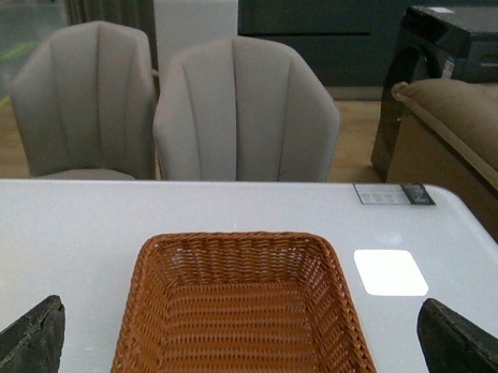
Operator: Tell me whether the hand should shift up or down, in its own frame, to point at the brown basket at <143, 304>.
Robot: down
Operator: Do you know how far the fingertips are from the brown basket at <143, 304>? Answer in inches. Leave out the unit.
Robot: 15.3
